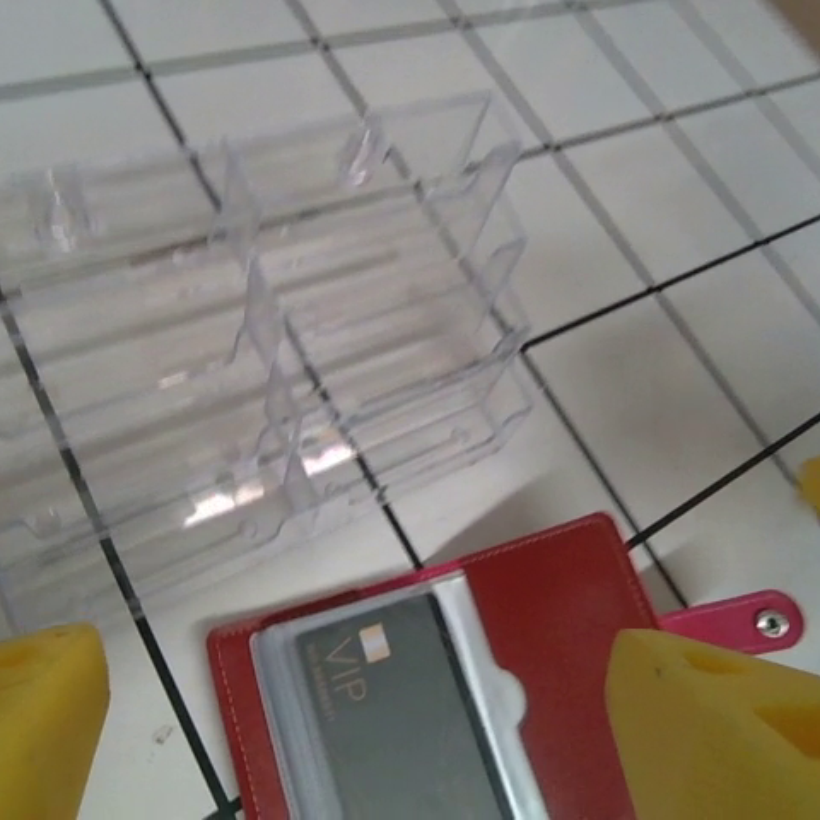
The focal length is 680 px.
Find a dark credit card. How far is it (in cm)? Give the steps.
Location: (404, 733)
Opposite edges: (325, 748), (473, 704)
Apparent size = sqrt((473 - 325)**2 + (748 - 704)**2) = 154 px
Real size ~ 5.3 cm
Depth = focal length * real size / apparent size = 680 * 5.3 / 154 = 23.4 cm
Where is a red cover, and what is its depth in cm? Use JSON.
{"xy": [559, 590], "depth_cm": 24.7}
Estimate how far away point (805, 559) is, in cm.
31.4
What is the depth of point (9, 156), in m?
0.28
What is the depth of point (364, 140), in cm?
34.1
